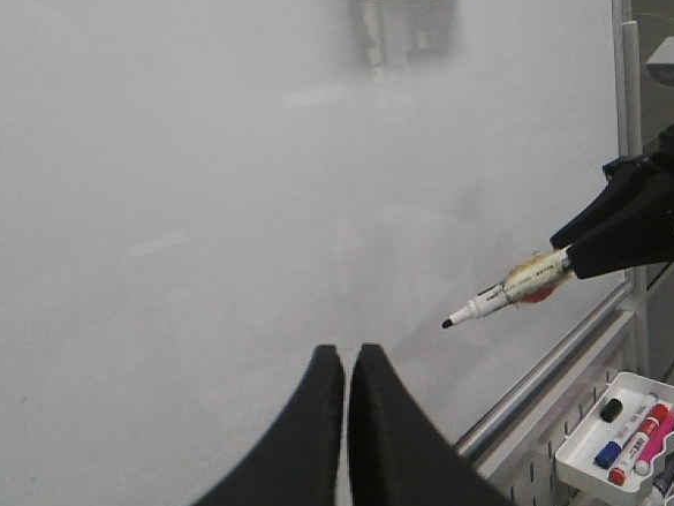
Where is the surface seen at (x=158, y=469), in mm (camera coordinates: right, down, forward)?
(-87, 105, 287)

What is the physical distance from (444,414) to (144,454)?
9.84 inches

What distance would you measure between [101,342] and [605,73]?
22.53 inches

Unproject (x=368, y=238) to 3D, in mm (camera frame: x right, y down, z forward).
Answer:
(20, -10, 372)

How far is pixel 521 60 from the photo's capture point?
1.581ft

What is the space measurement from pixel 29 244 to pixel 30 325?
0.033 m

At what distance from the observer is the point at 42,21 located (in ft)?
0.748

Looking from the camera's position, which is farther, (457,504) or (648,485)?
(648,485)

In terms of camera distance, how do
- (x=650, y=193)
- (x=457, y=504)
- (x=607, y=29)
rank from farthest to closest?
1. (x=607, y=29)
2. (x=650, y=193)
3. (x=457, y=504)

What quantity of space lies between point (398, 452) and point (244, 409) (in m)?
0.255

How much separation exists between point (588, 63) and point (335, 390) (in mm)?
582

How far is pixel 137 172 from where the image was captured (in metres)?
0.261

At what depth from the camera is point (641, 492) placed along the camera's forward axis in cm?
58.3

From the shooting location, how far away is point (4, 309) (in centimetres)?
23.2

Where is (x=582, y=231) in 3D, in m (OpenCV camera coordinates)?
(0.152, -0.014, 0.352)

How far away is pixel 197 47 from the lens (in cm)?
27.4

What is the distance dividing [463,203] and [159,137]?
0.839ft

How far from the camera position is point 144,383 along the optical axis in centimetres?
27.6

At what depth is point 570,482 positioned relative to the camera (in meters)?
0.612

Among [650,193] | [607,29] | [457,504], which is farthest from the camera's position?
[607,29]

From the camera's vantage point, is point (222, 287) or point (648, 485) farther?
point (648, 485)

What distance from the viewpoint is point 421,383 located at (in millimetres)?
430

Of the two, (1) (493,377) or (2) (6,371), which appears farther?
(1) (493,377)
